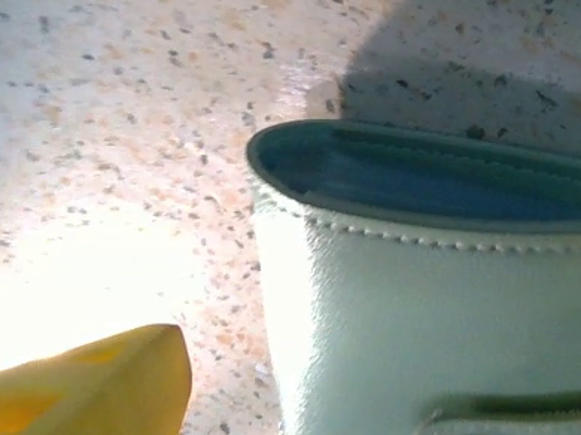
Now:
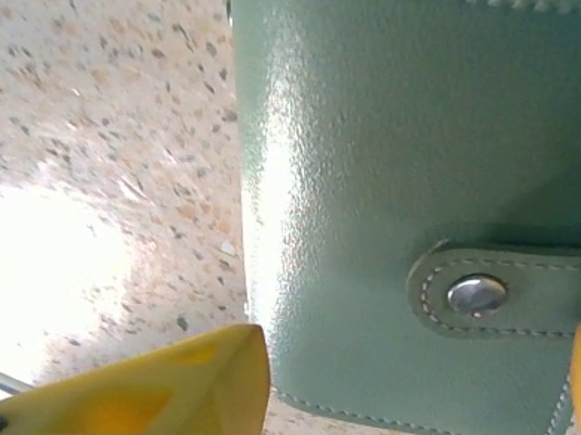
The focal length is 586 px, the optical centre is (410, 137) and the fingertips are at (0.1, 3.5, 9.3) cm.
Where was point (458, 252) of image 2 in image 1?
[451, 421]
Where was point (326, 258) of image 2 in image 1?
[338, 422]
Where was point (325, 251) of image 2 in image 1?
[337, 417]
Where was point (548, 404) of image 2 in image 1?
out of view
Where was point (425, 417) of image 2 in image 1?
out of view
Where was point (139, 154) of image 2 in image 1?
[181, 293]
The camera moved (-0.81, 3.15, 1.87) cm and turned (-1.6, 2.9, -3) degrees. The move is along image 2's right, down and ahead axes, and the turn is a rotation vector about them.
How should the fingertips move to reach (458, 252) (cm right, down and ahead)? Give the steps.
Same point in image 1: (451, 421)
Lens distortion: small
With the camera's turn undone = (451, 421) rotated by (1.6, -2.9, 3) degrees = (407, 402)
Parallax in y = 402 − 252 = 150 px
Pixels from centre = 402 − 137 = 265 px
Depth = (focal length × move down − pixels from centre × move ahead) ÷ parallax = (586 × 3.15 − 265 × 1.87) ÷ 150 = (1845.9 − 495.55) ÷ 150 = 1350.35 ÷ 150 = 9.0 cm
Right of the camera = (x − centre x) × depth ÷ focal length = (458 − 410) × 9.0 ÷ 586 = 0.7 cm
Down from the camera = (y − centre y) × depth ÷ focal length = (252 − 137) × 9.0 ÷ 586 = 1.8 cm
From the fingertips = (right, down, depth) − fingertips = (0.7, 1.8, 9.0) − (0.1, 3.5, 9.3) = (0.6, -1.7, -0.3) cm
Between the fingers? maybe
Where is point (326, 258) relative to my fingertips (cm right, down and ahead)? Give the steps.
Same point in image 1: (338, 422)
Lens distortion: small
With the camera's turn undone = (338, 422) rotated by (1.6, -2.9, 3) degrees = (294, 399)
Parallax in y = 399 − 258 = 141 px
Pixels from centre = 399 − 137 = 262 px
Depth = (focal length × move down − pixels from centre × move ahead) ÷ parallax = (586 × 3.15 − 262 × 1.87) ÷ 141 = (1845.9 − 489.94) ÷ 141 = 1355.96 ÷ 141 = 9.6 cm
Right of the camera = (x − centre x) × depth ÷ focal length = (326 − 410) × 9.6 ÷ 586 = -1.4 cm
Down from the camera = (y − centre y) × depth ÷ focal length = (258 − 137) × 9.6 ÷ 586 = 2.0 cm
From the fingertips = (right, down, depth) − fingertips = (-1.4, 2.0, 9.6) − (0.1, 3.5, 9.3) = (-1.5, -1.5, 0.3) cm
Between the fingers? maybe
